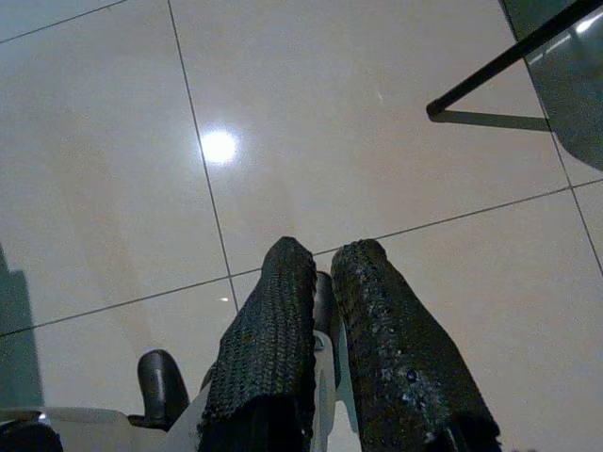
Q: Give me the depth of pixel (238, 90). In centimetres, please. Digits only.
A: 72.1
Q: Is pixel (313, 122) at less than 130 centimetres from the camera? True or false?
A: True.
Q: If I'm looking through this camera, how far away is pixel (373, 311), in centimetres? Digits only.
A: 7.0
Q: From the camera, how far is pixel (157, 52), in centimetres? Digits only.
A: 74.7
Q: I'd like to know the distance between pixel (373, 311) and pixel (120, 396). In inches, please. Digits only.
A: 29.8
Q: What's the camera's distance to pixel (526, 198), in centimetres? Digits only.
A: 65.7
